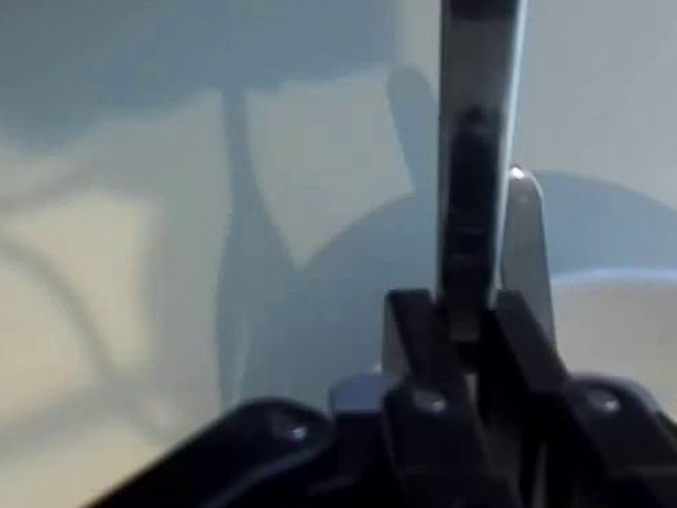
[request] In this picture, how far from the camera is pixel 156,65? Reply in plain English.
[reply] Approximately 31.5cm.
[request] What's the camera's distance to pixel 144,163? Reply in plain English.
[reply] Approximately 31.8cm.
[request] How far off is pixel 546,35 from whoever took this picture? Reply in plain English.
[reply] Estimated at 31.1cm.
